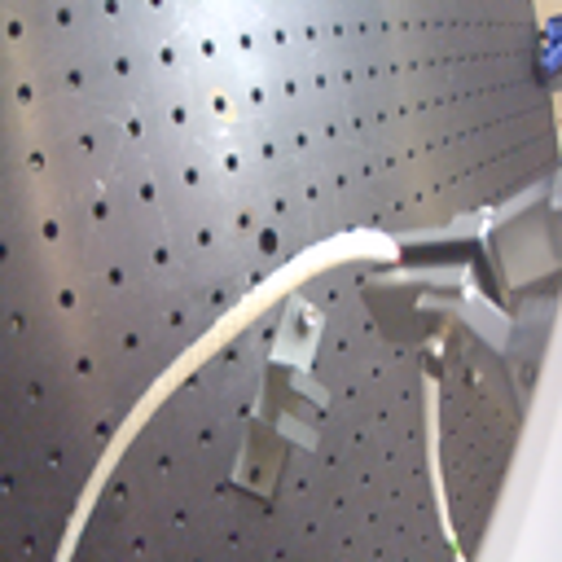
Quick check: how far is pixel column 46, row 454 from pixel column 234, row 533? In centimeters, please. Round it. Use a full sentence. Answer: The real-world distance between pixel column 46, row 454 and pixel column 234, row 533 is approximately 11 cm.
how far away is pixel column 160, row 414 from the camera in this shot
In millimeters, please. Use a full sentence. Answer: The range from the camera to pixel column 160, row 414 is 226 mm.
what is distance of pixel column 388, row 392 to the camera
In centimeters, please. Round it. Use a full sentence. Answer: Measured from the camera, pixel column 388, row 392 is 32 cm away.
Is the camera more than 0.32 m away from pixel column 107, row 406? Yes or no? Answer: no
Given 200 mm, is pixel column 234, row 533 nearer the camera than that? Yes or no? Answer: no
